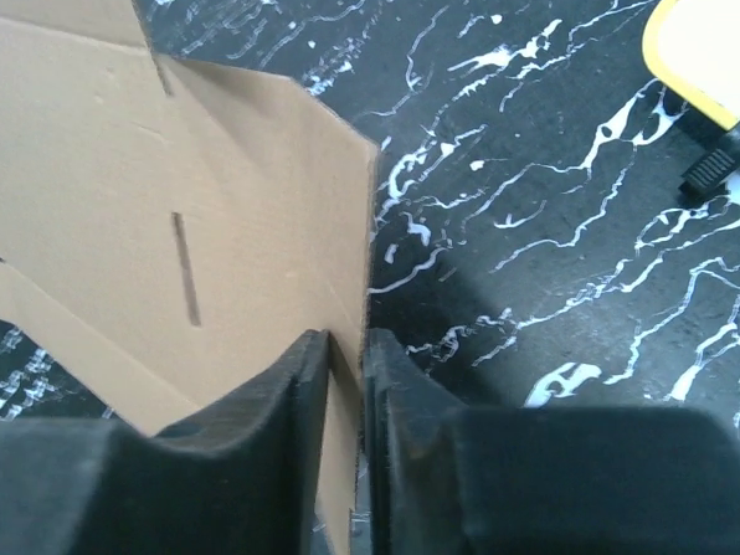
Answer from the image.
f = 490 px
If you measured straight from pixel (590, 147) to pixel (5, 98) with a ruler, what would you get? (in millimeters) Answer: The estimated distance from pixel (5, 98) to pixel (590, 147) is 295mm.
If you measured straight from pixel (319, 55) to pixel (42, 324) with a ruler, what would you get? (in millimeters) Answer: The estimated distance from pixel (42, 324) to pixel (319, 55) is 274mm.
If you measured straight from pixel (436, 158) to pixel (124, 328) with a ruler, what would you get? (in millimeters) Answer: The estimated distance from pixel (124, 328) to pixel (436, 158) is 198mm.
